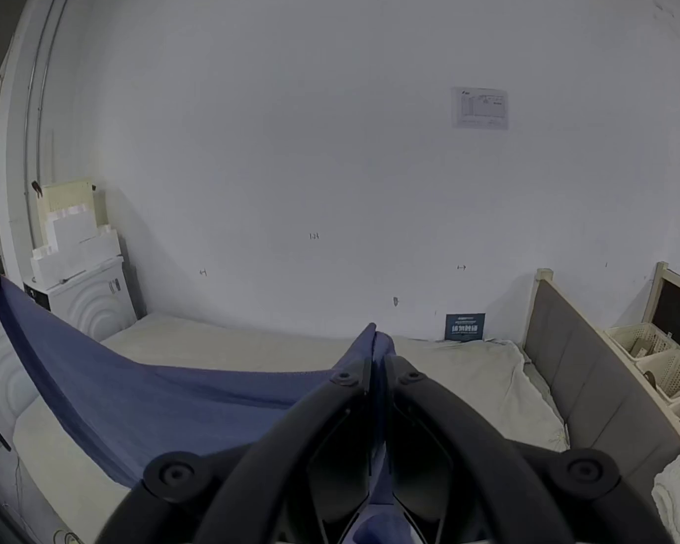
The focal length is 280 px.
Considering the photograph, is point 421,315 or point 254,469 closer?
point 254,469

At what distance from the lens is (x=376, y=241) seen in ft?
3.66

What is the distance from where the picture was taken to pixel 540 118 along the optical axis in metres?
0.78

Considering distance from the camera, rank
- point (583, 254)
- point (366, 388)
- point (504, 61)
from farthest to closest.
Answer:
point (583, 254), point (504, 61), point (366, 388)

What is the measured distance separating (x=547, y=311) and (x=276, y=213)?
3.769ft

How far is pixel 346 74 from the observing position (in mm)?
903

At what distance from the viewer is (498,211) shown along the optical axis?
3.128ft

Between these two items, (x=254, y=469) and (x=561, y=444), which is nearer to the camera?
(x=254, y=469)

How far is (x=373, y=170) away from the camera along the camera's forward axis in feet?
3.33

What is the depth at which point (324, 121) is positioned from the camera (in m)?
0.99

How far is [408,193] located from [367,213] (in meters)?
0.18

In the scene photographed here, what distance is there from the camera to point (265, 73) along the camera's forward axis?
968 millimetres

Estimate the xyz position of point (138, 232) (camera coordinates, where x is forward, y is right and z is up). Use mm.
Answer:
(1441, -1240, 197)

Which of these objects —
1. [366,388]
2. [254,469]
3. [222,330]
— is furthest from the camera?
[222,330]

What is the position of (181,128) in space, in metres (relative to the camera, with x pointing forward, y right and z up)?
(1.145, -0.819, 0.674)

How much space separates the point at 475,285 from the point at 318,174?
79.3 cm

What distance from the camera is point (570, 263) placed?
0.94 metres

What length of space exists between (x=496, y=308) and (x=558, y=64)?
1.09m

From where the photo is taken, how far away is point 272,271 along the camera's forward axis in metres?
1.28

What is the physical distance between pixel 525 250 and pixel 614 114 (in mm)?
765

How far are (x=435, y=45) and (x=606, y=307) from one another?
145.3 centimetres

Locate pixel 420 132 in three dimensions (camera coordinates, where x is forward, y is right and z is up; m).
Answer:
(0.923, 0.290, 0.517)

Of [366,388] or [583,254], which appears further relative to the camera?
[583,254]
